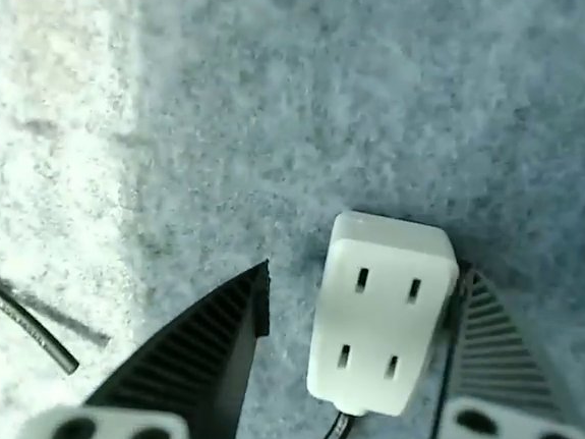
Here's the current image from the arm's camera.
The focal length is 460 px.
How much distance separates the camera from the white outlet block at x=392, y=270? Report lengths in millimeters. Around 104 millimeters
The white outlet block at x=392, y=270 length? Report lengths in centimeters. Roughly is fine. Around 5 centimeters
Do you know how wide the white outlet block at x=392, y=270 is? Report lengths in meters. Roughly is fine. Around 0.03 meters
